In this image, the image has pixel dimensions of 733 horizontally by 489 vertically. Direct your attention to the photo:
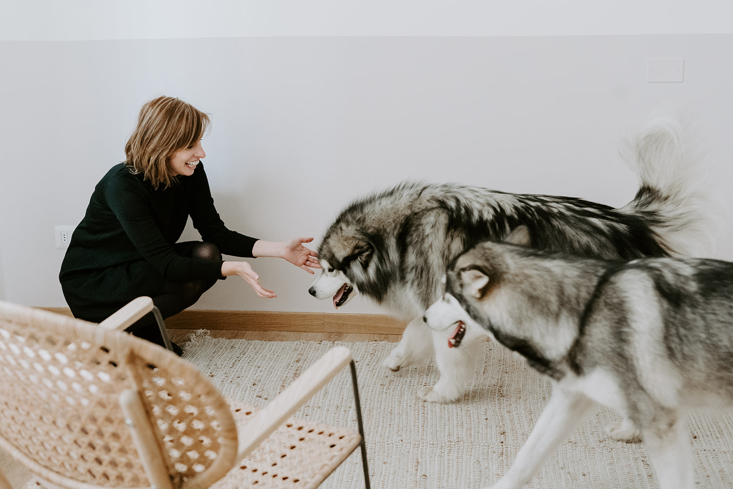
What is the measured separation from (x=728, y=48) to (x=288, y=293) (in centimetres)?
190

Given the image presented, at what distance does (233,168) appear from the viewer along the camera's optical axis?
2.41 meters

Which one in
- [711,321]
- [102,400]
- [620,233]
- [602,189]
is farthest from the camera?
[602,189]

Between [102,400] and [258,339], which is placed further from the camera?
[258,339]

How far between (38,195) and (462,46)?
185cm

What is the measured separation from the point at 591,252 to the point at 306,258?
1023 mm

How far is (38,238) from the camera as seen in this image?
101 inches

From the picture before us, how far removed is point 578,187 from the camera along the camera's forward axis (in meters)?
2.25

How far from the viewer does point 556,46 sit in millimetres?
2123

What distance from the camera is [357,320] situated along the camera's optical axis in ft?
8.33

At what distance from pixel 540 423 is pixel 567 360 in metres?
0.26

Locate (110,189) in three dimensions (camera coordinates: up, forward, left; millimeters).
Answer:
(189, 2029, 880)

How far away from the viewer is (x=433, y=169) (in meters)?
2.30

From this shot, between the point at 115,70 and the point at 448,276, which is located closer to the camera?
the point at 448,276

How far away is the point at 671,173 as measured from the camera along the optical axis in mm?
1763

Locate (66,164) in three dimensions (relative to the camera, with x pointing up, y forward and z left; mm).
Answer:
(334, 2461, 1248)

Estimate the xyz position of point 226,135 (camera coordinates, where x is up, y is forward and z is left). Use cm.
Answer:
(44, 237, 56)

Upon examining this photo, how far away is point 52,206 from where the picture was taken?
2.51m

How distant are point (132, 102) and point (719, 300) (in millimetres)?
2151

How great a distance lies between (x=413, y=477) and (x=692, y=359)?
0.84 m

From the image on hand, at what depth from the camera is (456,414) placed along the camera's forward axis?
1.96 m

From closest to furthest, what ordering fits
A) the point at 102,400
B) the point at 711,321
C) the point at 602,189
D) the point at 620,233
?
the point at 102,400 → the point at 711,321 → the point at 620,233 → the point at 602,189

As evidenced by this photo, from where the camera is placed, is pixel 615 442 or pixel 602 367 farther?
pixel 615 442
